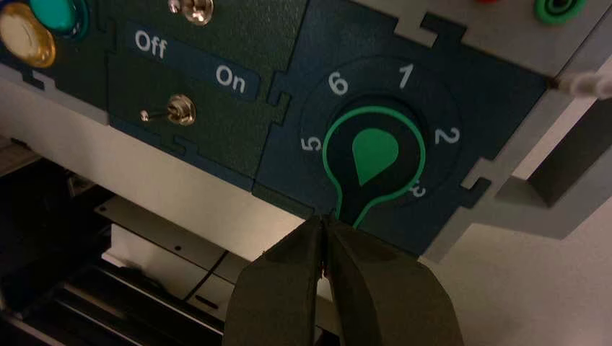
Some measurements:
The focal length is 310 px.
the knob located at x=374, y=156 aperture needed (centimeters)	4
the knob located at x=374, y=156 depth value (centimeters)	12
